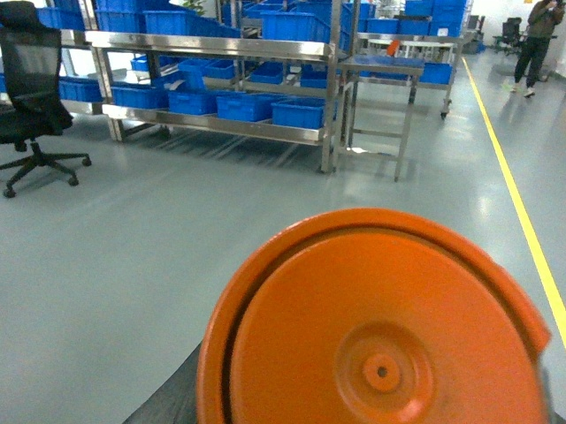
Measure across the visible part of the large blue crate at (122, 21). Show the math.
Actual span: about 34.9 cm
Edges: (97, 20), (144, 23)
Apparent span = sqrt((144 - 97)^2 + (23 - 20)^2) = 47 px
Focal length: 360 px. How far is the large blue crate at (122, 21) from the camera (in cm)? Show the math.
Distance from the camera = focal length * actual span / apparent span = 360 * 34.9 / 47 = 267.3 cm
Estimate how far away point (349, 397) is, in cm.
7.6
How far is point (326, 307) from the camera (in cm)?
8.3
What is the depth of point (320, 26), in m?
2.242
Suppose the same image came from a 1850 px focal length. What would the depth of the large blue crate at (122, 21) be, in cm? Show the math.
Distance from the camera = focal length * actual span / apparent span = 1850 * 34.9 / 47 = 1373.7 cm
